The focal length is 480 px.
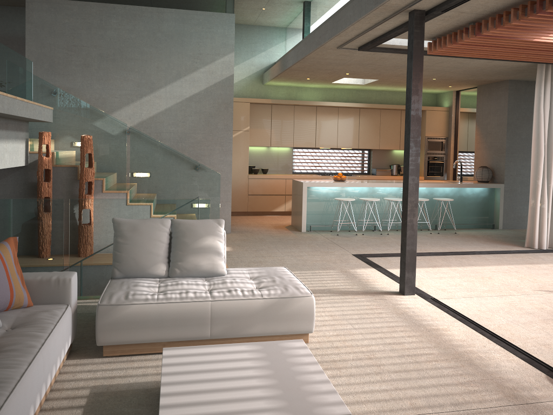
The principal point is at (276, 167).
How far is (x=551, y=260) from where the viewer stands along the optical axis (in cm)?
690

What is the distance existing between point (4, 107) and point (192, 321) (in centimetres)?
283

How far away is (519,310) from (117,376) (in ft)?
12.2

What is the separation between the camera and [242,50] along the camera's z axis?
1090 centimetres

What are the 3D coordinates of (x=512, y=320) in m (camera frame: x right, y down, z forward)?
(2.16, 1.40, 4.37)

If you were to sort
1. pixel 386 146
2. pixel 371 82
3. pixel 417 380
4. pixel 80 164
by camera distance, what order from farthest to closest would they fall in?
pixel 386 146, pixel 371 82, pixel 80 164, pixel 417 380

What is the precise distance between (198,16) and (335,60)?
244 cm

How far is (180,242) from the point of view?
408cm

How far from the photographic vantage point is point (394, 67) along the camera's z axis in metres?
8.32

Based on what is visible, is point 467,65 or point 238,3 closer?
point 467,65

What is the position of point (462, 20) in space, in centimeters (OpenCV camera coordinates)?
(204, -161, 524)

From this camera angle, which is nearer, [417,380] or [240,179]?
[417,380]

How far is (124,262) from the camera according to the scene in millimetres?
3938

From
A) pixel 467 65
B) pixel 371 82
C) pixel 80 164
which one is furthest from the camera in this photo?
pixel 371 82

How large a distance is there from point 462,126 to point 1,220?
10.3 m

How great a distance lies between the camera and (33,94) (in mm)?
6372

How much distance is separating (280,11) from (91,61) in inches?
156

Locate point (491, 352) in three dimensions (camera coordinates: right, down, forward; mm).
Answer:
(1624, 1400, 3610)

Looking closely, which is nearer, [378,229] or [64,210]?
[64,210]

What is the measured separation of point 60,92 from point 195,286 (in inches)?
158

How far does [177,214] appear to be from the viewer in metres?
4.75

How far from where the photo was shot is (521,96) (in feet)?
30.9

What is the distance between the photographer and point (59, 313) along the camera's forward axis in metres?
3.11
